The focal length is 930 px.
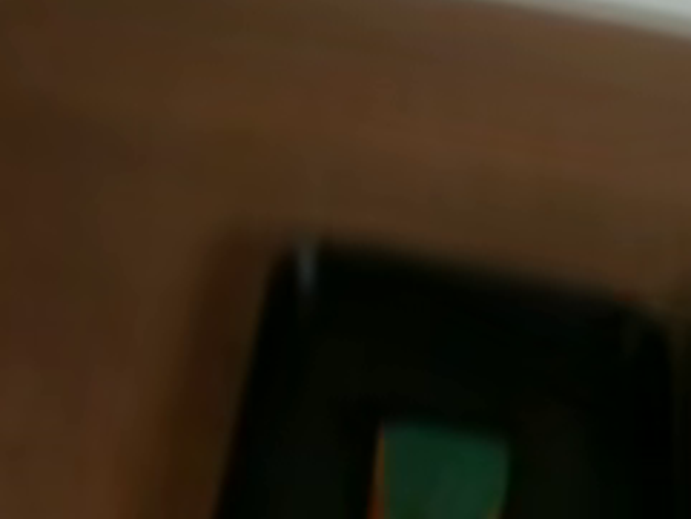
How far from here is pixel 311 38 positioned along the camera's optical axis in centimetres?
57.9

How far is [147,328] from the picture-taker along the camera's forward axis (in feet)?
1.494

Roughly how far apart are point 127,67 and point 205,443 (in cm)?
23.8

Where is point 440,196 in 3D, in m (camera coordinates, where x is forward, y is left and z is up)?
(0.517, -0.054, 0.035)

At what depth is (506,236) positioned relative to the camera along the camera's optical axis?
0.506 metres

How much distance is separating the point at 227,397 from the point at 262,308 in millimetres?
44

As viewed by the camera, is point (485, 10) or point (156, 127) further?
point (485, 10)

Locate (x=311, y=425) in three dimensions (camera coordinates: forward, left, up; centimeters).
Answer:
(43.0, 1.5, -7.6)

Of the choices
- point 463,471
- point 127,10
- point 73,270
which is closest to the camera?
point 463,471

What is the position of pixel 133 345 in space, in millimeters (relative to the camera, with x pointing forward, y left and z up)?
(449, 98, -40)

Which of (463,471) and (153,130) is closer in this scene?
(463,471)

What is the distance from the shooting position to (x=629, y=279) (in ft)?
1.631

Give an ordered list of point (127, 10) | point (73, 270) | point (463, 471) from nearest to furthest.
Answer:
point (463, 471) < point (73, 270) < point (127, 10)

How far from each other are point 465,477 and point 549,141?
22.9 centimetres

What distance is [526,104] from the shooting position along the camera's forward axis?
565mm

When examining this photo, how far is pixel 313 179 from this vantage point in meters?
0.516

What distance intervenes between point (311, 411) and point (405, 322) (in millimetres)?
63

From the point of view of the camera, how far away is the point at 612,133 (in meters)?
0.558

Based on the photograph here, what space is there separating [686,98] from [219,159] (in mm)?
299

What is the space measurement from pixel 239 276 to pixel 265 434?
0.289ft

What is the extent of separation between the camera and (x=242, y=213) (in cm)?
49.8

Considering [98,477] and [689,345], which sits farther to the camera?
[689,345]

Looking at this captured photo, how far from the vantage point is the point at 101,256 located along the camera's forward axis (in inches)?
18.71
